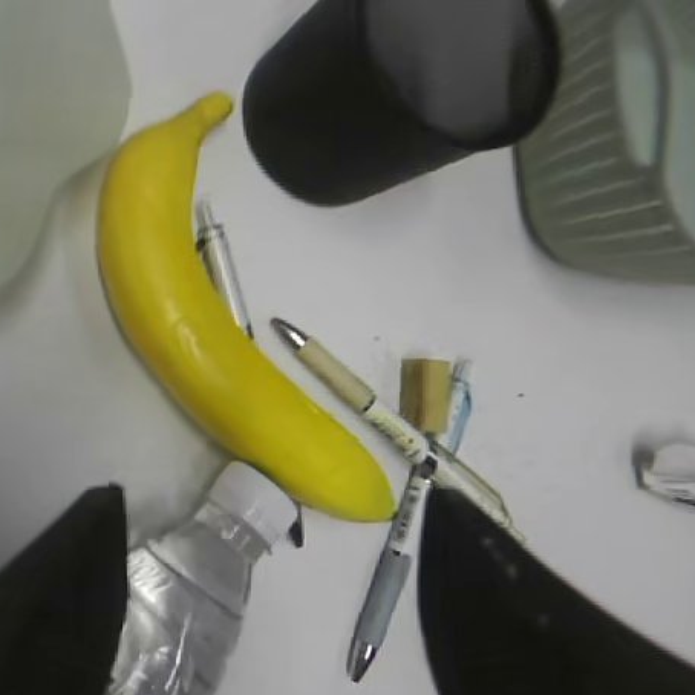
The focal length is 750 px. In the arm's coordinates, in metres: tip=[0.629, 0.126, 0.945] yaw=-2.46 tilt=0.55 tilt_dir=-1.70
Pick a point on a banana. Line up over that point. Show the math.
Banana: at (169, 309)
Where the gripper would land: (77, 434)
Offset right in the image ~ 0.025 m
Offset up in the image ~ 0.045 m
Image right, in the arm's axes = (cos(yaw), sin(yaw)) = (cos(-2.46), sin(-2.46)) = (-0.777, -0.630)
Image up, in the arm's axes = (-sin(yaw), cos(yaw)) = (0.630, -0.777)
Move = offset right * image right + offset up * image up = 0.025 * (-0.777, -0.630) + 0.045 * (0.630, -0.777) = (0.009, -0.051) m
Goal = tip + move = (0.629, 0.126) + (0.009, -0.051) = (0.638, 0.075) m
Length of the move = sqrt(0.009**2 + (-0.051)**2) = 0.052 m
Lined up to begin with (within 0.02 m)? 0.052 >= 0.02, so no
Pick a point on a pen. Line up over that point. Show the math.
Pen: at (450, 473)
Where the gripper would land: (77, 434)
Offset right in the image ~ 0.157 m
Offset up in the image ~ -0.022 m
Image right, in the arm's axes = (cos(yaw), sin(yaw)) = (cos(-2.46), sin(-2.46)) = (-0.777, -0.630)
Image up, in the arm's axes = (-sin(yaw), cos(yaw)) = (0.630, -0.777)
Move = offset right * image right + offset up * image up = 0.157 * (-0.777, -0.630) + (-0.022) * (0.630, -0.777) = (-0.136, -0.082) m
Goal = tip + move = (0.629, 0.126) + (-0.136, -0.082) = (0.493, 0.044) m
Length of the move = sqrt((-0.136)**2 + (-0.082)**2) = 0.159 m
Lined up to begin with (within 0.02 m)? 0.159 >= 0.02, so no
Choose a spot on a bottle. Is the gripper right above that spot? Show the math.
Bottle: at (189, 574)
Where the gripper would land: (77, 434)
Offset right in the image ~ 0.031 m
Offset up in the image ~ -0.043 m
Image right, in the arm's axes = (cos(yaw), sin(yaw)) = (cos(-2.46), sin(-2.46)) = (-0.777, -0.630)
Image up, in the arm's axes = (-sin(yaw), cos(yaw)) = (0.630, -0.777)
Move = offset right * image right + offset up * image up = 0.031 * (-0.777, -0.630) + (-0.043) * (0.630, -0.777) = (-0.051, 0.014) m
Goal = tip + move = (0.629, 0.126) + (-0.051, 0.014) = (0.578, 0.140) m
Length of the move = sqrt((-0.051)**2 + 0.014**2) = 0.053 m
Lined up (within 0.02 m)? 0.053 >= 0.02, so no
